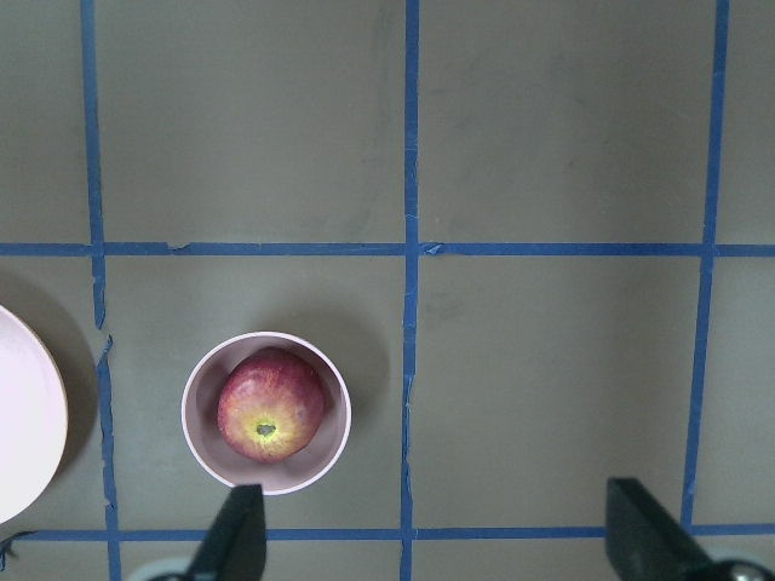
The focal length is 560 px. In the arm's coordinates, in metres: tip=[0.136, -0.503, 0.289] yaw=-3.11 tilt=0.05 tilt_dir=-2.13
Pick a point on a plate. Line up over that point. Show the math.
Plate: pixel (33, 400)
Going straight down, the gripper lands at: (397, 343)
Gap right in the picture ≈ -0.286 m
Gap up in the picture ≈ -0.035 m
Picture right, in the arm's axes = (cos(yaw), sin(yaw)) = (cos(-3.11), sin(-3.11)) = (-1.000, -0.032)
Picture up, in the arm's axes = (-sin(yaw), cos(yaw)) = (0.032, -1.000)
Move = gap right × picture right + gap up × picture up = -0.286 × (-1.000, -0.032) + (-0.035) × (0.032, -1.000) = (0.285, 0.044) m
New position = tip + move = (0.136, -0.503) + (0.285, 0.044) = (0.421, -0.459) m
Length of the move = √(0.285² + 0.044²) = 0.288 m
Lined up already (within 0.02 m)? 0.288 ≥ 0.02, so no
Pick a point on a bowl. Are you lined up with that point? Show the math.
Bowl: pixel (292, 475)
Going straight down, the gripper lands at: (397, 343)
Gap right in the picture ≈ -0.082 m
Gap up in the picture ≈ -0.091 m
Picture right, in the arm's axes = (cos(yaw), sin(yaw)) = (cos(-3.11), sin(-3.11)) = (-1.000, -0.032)
Picture up, in the arm's axes = (-sin(yaw), cos(yaw)) = (0.032, -1.000)
Move = gap right × picture right + gap up × picture up = -0.082 × (-1.000, -0.032) + (-0.091) × (0.032, -1.000) = (0.079, 0.094) m
New position = tip + move = (0.136, -0.503) + (0.079, 0.094) = (0.215, -0.409) m
Length of the move = √(0.079² + 0.094²) = 0.123 m
Lined up (within 0.02 m)? 0.123 ≥ 0.02, so no
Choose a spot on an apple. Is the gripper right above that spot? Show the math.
Apple: pixel (273, 400)
Going straight down, the gripper lands at: (397, 343)
Gap right in the picture ≈ -0.088 m
Gap up in the picture ≈ -0.026 m
Picture right, in the arm's axes = (cos(yaw), sin(yaw)) = (cos(-3.11), sin(-3.11)) = (-1.000, -0.032)
Picture up, in the arm's axes = (-sin(yaw), cos(yaw)) = (0.032, -1.000)
Move = gap right × picture right + gap up × picture up = -0.088 × (-1.000, -0.032) + (-0.026) × (0.032, -1.000) = (0.087, 0.029) m
New position = tip + move = (0.136, -0.503) + (0.087, 0.029) = (0.223, -0.474) m
Length of the move = √(0.087² + 0.029²) = 0.092 m
Lined up (within 0.02 m)? 0.092 ≥ 0.02, so no
